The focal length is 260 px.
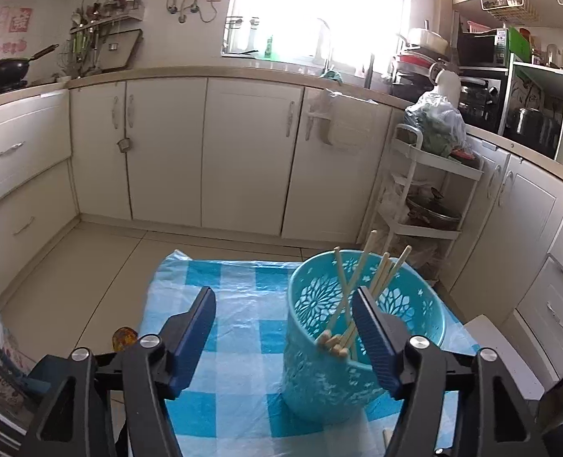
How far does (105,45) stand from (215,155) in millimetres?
1109

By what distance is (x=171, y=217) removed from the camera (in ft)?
3.713

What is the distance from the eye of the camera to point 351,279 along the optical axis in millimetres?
237

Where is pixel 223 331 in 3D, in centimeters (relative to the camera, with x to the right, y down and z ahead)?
(-7.6, 13.5, 31.2)

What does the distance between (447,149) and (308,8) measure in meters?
1.183

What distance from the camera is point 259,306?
0.361 m

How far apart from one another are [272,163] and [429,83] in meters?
0.921

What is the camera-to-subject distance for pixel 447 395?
23.7 centimetres

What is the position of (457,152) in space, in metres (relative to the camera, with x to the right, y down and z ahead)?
(0.629, -0.270, 0.732)

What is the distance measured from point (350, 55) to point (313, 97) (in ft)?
2.438

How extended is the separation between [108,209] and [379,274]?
1309mm

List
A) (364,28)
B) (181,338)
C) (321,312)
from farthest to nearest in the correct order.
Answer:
(364,28) > (321,312) > (181,338)

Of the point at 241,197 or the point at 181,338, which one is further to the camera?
the point at 241,197

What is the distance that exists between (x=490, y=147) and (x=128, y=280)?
1.543m

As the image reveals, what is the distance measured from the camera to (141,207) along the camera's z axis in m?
1.096

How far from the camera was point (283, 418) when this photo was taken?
221 mm

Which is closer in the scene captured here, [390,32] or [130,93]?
[130,93]

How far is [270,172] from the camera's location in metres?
1.027

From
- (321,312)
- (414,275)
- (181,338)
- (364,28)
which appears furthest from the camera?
(364,28)

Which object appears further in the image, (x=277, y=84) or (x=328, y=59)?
(x=328, y=59)

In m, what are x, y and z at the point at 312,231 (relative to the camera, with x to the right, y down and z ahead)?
(0.144, 0.014, 1.184)

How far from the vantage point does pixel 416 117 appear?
2.447ft

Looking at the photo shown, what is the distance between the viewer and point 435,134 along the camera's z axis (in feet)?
2.330
